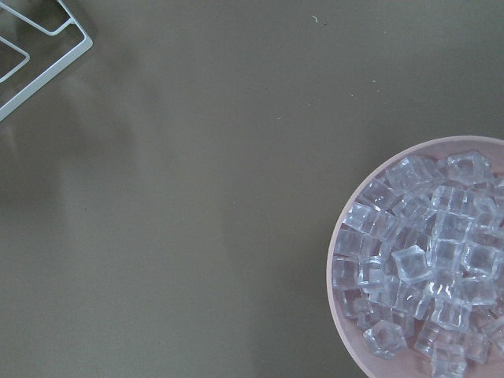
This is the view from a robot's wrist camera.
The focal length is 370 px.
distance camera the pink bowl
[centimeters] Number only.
29.8

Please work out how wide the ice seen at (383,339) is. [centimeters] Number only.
3.2

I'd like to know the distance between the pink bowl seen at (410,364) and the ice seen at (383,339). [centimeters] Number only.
3.3

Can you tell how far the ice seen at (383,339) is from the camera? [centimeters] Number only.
29.4

